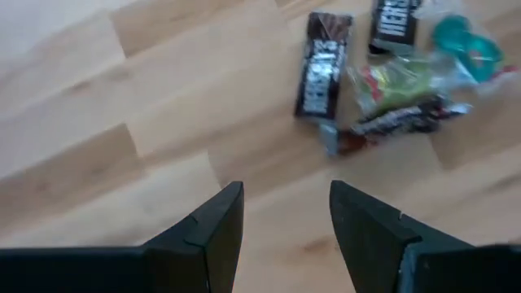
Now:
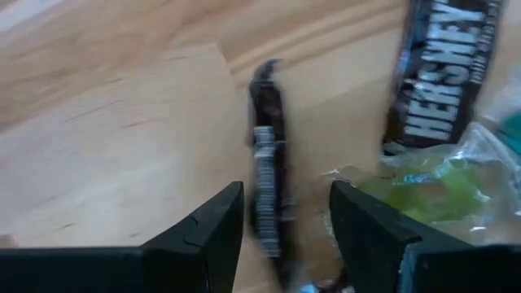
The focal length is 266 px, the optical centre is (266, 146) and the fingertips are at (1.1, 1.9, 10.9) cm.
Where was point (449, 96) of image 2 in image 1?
[401, 13]
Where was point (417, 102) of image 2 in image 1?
[385, 17]
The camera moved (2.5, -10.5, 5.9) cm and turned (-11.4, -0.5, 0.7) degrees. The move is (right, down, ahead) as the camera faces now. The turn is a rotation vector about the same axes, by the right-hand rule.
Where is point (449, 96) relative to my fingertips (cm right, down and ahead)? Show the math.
In image 1: (401, 13)
Lens distortion: small
Corrected for the turn = (401, 13) rotated by (11.4, 0.5, -0.7) degrees = (420, -64)
Parallax in y = -64 − 96 = -160 px
Pixels from centre = -64 − 146 = -210 px
Depth = (focal length × move down − pixels from centre × move ahead) / parallax = (266 × (-10.5) − (-210) × 5.9) / (-160) = (-2793 − (-1239)) / (-160) = -1554 / (-160) = 9.7 cm
Right of the camera ≈ 6.8 cm
Down from the camera ≈ -1.9 cm
From the fingertips = (right, down, depth) − fingertips = (6.8, -1.9, 9.7) − (1.1, 1.9, 10.9) = (5.7, -3.8, -1.2) cm
Would the fingertips close on that exact spot? no
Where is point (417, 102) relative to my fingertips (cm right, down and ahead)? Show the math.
In image 1: (385, 17)
Lens distortion: small
Corrected for the turn = (385, 17) rotated by (11.4, 0.5, -0.7) degrees = (402, -59)
Parallax in y = -59 − 102 = -161 px
Pixels from centre = -59 − 146 = -205 px
Depth = (focal length × move down − pixels from centre × move ahead) / parallax = (266 × (-10.5) − (-205) × 5.9) / (-161) = (-2793 − (-1209.5)) / (-161) = -1583.5 / (-161) = 9.8 cm
Right of the camera = (x − centre x) × depth / focal length = (417 − 266) × 9.8 / 266 = 5.6 cm
Down from the camera = (y − centre y) × depth / focal length = (102 − 146) × 9.8 / 266 = -1.6 cm
From the fingertips = (right, down, depth) − fingertips = (5.6, -1.6, 9.8) − (1.1, 1.9, 10.9) = (4.5, -3.5, -1.1) cm
Would the fingertips close on that exact spot? no
